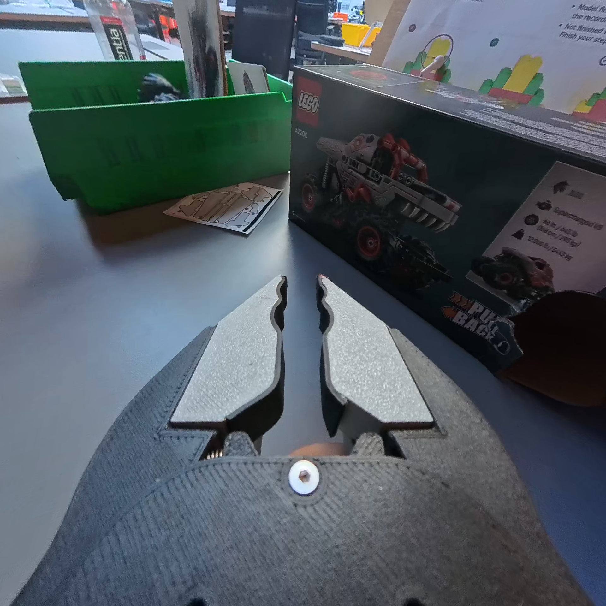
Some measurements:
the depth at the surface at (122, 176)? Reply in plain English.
Estimated at 274mm.

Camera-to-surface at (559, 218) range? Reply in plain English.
130mm from the camera.

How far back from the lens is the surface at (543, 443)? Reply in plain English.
Approximately 168mm.

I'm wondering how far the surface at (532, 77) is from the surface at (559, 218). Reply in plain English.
I'd say 194mm.

